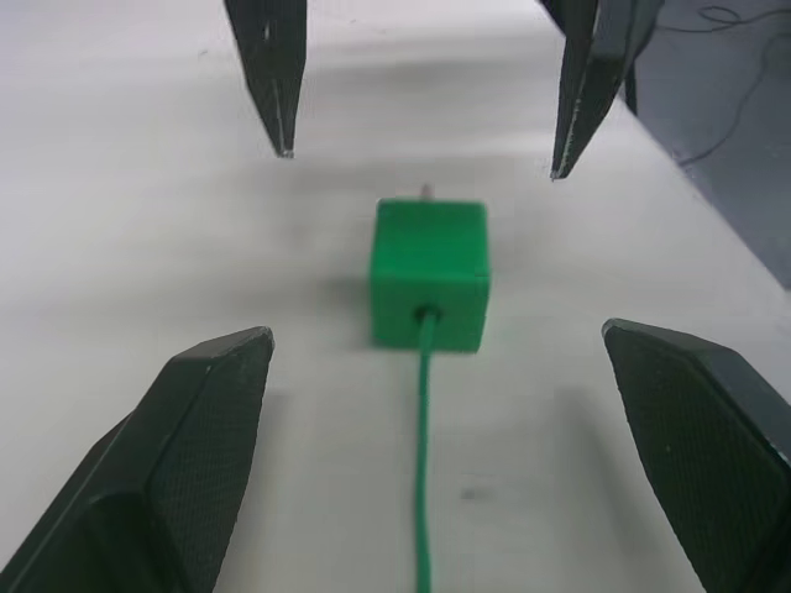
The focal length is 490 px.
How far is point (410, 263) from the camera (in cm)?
11.3
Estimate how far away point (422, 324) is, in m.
0.120
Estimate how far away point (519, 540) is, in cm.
9.6
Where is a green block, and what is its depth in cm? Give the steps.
Location: (429, 260)
Edge pixels: (371, 271), (488, 278)
Span in pixels = √((488 - 371)² + (278 - 271)²) = 117 px
Actual span ≈ 2.7 cm
Distance = focal length × actual span / span in pixels = 490 × 2.7 / 117 = 11.3 cm
